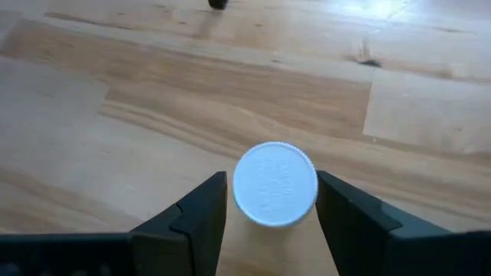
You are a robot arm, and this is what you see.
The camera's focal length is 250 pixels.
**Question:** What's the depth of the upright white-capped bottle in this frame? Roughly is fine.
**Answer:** 8 centimeters

